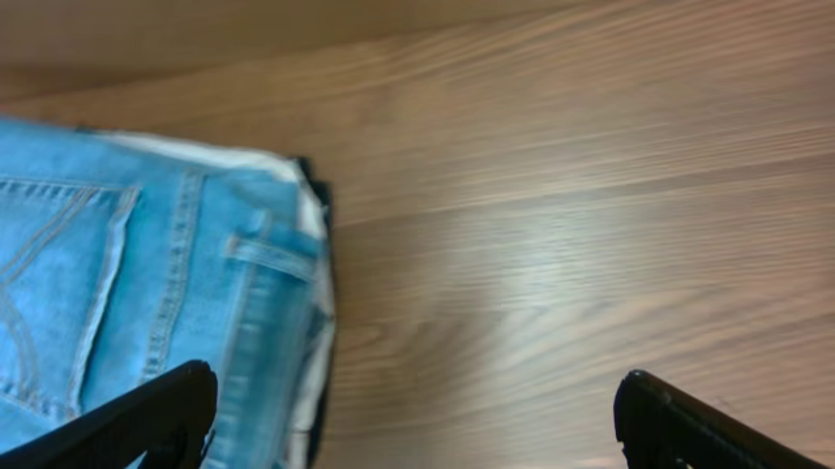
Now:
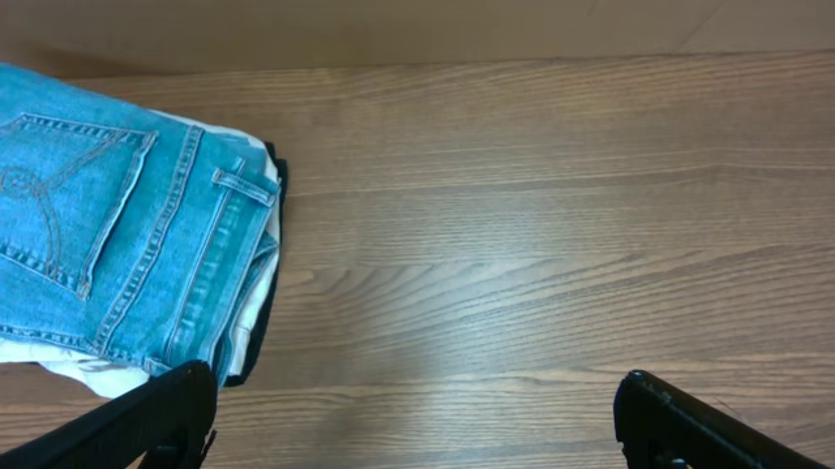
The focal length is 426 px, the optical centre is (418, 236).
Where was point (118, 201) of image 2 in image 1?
[96, 297]
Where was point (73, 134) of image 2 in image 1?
[24, 201]
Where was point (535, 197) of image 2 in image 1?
[681, 199]
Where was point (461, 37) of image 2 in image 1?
out of view
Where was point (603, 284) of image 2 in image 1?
[794, 322]
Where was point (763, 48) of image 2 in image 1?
out of view
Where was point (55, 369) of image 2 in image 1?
out of view
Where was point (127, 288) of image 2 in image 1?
hidden
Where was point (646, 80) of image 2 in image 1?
out of view
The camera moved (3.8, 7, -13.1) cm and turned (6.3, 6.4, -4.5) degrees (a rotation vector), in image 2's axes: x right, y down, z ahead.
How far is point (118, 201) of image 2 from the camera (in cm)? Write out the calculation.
Same point in image 1: (96, 297)
Lens distortion: small
With the camera's turn undone = (96, 297) rotated by (-6.3, -6.4, 4.5) degrees = (0, 324)
Shift in y = 324 - 201 = 123 px
Pixels from centre = 324 - 236 = 88 px
Depth = (focal length · move down - pixels from centre · move ahead) / shift = (426 · 7 - 88 · (-13.1)) / 123 = (2982 - (-1152.8)) / 123 = 4134.8 / 123 = 33.6 cm
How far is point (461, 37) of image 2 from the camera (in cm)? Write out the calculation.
Same point in image 1: out of view, so can't triangulate
Estimated depth ≈ 47.9 cm
